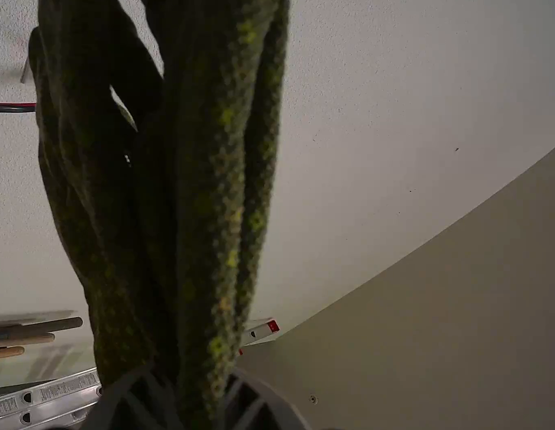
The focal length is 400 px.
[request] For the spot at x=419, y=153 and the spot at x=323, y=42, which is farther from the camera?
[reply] the spot at x=419, y=153
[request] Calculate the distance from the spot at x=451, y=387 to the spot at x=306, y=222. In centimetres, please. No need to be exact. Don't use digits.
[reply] one hundred twenty-eight centimetres
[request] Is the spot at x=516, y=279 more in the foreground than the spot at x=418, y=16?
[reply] no
